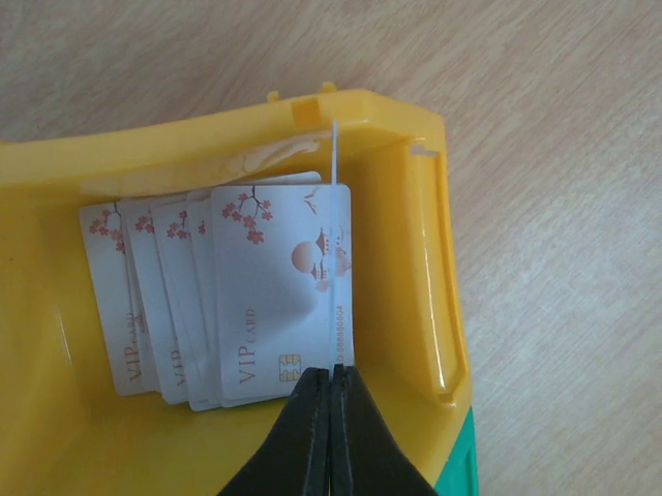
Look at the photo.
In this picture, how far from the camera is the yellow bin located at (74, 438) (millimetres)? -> Roughly 166 mm.
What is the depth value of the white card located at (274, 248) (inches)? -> 6.4 in.
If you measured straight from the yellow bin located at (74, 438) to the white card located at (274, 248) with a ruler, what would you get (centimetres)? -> That's roughly 11.5 cm.
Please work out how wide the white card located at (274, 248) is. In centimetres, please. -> It measures about 5.4 cm.
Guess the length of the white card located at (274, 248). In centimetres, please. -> Looks like 8.7 cm.
